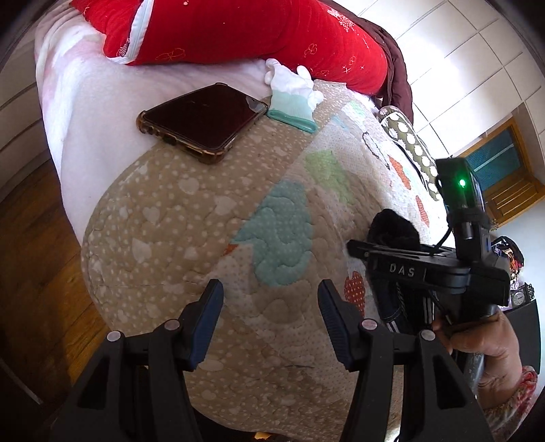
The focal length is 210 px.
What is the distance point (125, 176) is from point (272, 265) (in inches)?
4.89

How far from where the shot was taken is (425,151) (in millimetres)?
580

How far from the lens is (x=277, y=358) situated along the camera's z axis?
13.5 cm

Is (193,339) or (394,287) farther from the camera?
(394,287)

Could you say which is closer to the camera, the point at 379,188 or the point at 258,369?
the point at 258,369

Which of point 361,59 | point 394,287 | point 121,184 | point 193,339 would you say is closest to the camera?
point 193,339

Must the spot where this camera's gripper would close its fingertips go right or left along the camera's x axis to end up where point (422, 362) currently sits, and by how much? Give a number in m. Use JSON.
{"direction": "right", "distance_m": 0.053}

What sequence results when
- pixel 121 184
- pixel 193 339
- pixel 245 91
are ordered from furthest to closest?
1. pixel 245 91
2. pixel 121 184
3. pixel 193 339

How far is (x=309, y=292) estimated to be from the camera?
0.154 m

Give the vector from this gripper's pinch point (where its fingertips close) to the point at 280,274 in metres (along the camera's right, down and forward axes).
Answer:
(0.007, -0.002, 0.016)

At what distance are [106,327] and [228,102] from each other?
25.0 cm

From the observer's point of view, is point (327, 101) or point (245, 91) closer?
point (245, 91)

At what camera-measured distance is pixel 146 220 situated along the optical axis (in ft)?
0.394

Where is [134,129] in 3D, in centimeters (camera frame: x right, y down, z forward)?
(-10.5, -7.6, 12.1)

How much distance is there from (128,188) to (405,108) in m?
1.047

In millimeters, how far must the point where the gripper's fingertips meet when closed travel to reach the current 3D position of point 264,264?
16

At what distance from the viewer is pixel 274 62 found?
0.269 meters

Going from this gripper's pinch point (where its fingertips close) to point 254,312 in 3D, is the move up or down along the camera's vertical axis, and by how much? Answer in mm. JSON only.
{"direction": "down", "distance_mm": 22}

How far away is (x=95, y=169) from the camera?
11.5 centimetres

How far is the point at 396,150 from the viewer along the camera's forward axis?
540mm

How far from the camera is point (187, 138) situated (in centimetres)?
13.2

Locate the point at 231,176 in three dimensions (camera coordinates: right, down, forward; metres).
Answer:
(-0.029, -0.038, 0.150)

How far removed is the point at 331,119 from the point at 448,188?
0.263m

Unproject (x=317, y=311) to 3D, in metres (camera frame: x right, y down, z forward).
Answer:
(0.037, 0.065, 0.153)

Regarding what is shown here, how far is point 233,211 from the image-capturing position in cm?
14.1
